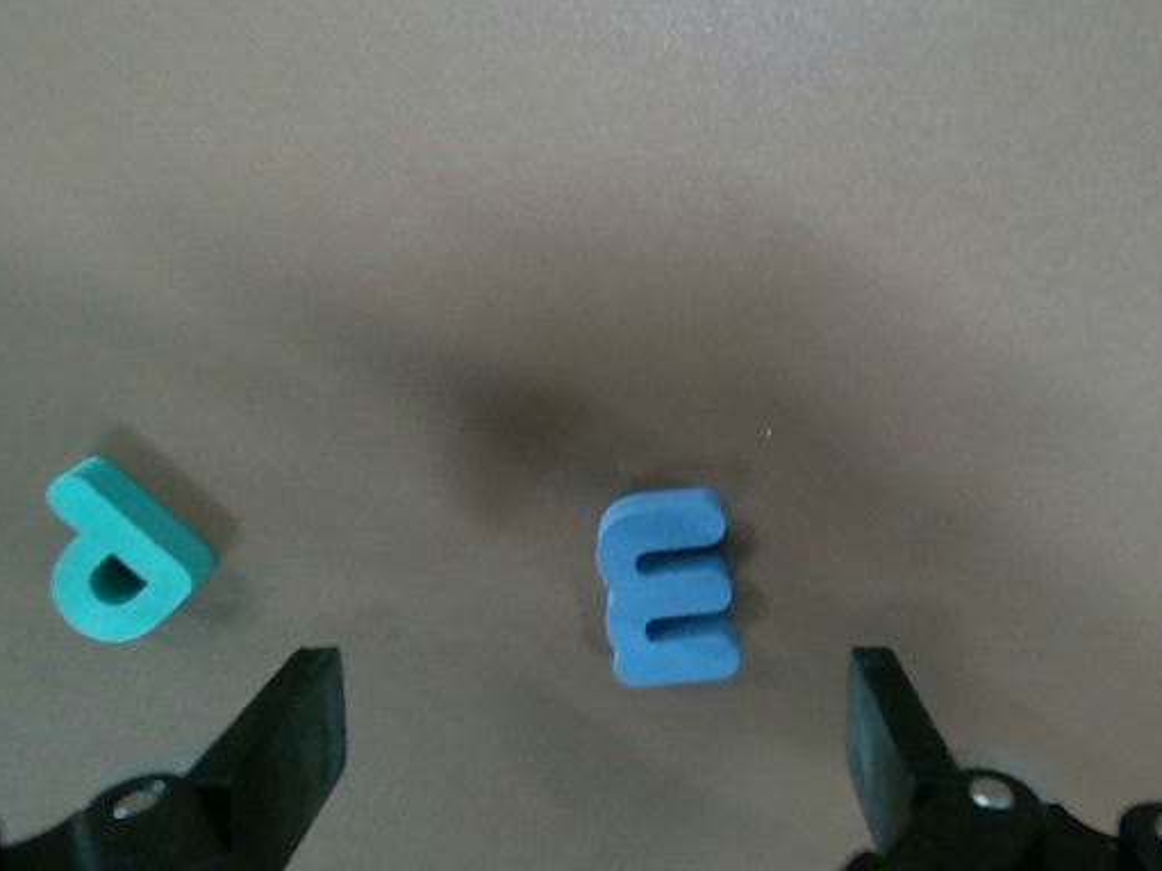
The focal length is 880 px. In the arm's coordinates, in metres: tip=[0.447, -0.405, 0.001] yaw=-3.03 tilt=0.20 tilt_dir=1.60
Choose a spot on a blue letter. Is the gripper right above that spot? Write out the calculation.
Blue letter: pixel (665, 585)
Spot straight below the gripper: (601, 635)
Error right in the image ≈ 0.014 m
Error up in the image ≈ 0.014 m
Image right, in the arm's axes = (cos(yaw), sin(yaw)) = (cos(-3.03), sin(-3.03)) = (-0.994, -0.111)
Image up, in the arm's axes = (-sin(yaw), cos(yaw)) = (0.111, -0.994)
Move = error right · image right + error up · image up = 0.014 · (-0.994, -0.111) + 0.014 · (0.111, -0.994) = (-0.012, -0.015) m
New position = tip + move = (0.447, -0.405) + (-0.012, -0.015) = (0.435, -0.420) m
Length of the move = √((-0.012)² + (-0.015)²) = 0.019 m
Lined up (within 0.02 m)? 0.019 < 0.02, so yes
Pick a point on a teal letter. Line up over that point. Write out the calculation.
Teal letter: pixel (121, 553)
Spot straight below the gripper: (601, 635)
Error right in the image ≈ -0.087 m
Error up in the image ≈ 0.023 m
Image right, in the arm's axes = (cos(yaw), sin(yaw)) = (cos(-3.03), sin(-3.03)) = (-0.994, -0.111)
Image up, in the arm's axes = (-sin(yaw), cos(yaw)) = (0.111, -0.994)
Move = error right · image right + error up · image up = -0.087 · (-0.994, -0.111) + 0.023 · (0.111, -0.994) = (0.089, -0.013) m
New position = tip + move = (0.447, -0.405) + (0.089, -0.013) = (0.536, -0.418) m
Length of the move = √(0.089² + (-0.013)²) = 0.090 m
Lined up before moving (within 0.02 m)? 0.090 ≥ 0.02, so no
